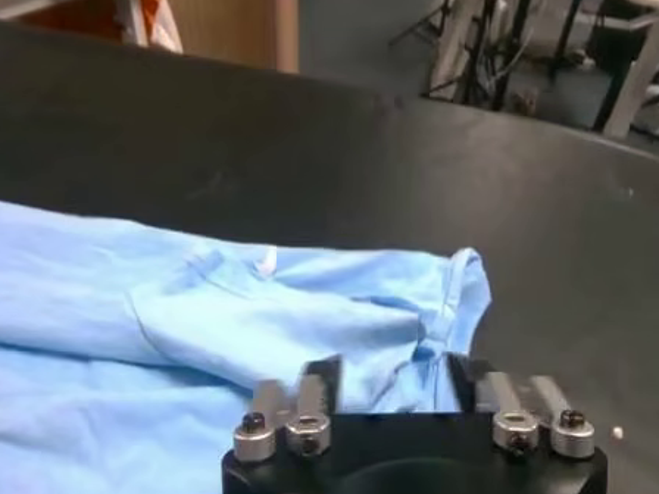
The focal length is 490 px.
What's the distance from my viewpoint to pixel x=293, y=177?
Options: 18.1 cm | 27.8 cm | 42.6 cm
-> 42.6 cm
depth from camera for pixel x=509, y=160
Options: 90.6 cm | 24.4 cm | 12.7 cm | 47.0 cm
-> 47.0 cm
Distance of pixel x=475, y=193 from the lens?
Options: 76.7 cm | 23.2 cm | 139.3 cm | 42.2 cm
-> 42.2 cm
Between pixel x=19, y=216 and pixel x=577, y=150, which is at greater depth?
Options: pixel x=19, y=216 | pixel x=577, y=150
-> pixel x=577, y=150
